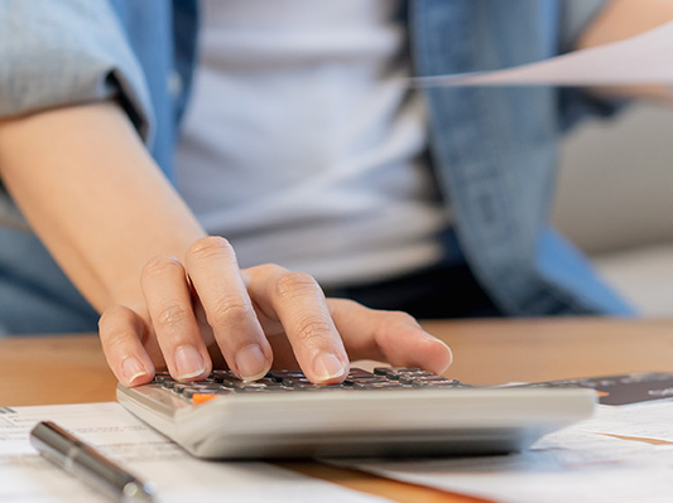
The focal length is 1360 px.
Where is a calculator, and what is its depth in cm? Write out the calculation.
Pixel: (351, 416)
Opposite edges: (120, 401), (590, 412)
Size in pixels = √((590 - 120)² + (412 - 401)²) = 470 px
True size ≈ 17.0 cm
Depth = focal length × true size / size in pixels = 1360 × 17.0 / 470 = 49.2 cm
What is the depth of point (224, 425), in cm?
48.2
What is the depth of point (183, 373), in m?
0.584
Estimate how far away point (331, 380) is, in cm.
56.6
